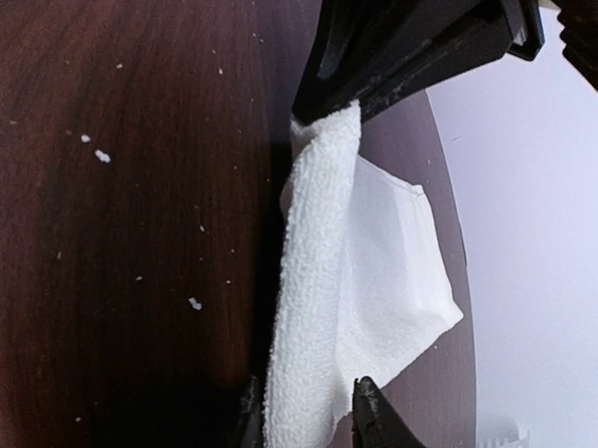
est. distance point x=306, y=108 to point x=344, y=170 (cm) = 2.7
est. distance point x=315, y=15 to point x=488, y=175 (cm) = 45.6
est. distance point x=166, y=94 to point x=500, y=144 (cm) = 59.4
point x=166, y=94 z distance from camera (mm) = 95
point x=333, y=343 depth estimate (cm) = 9.3
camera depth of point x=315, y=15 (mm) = 215
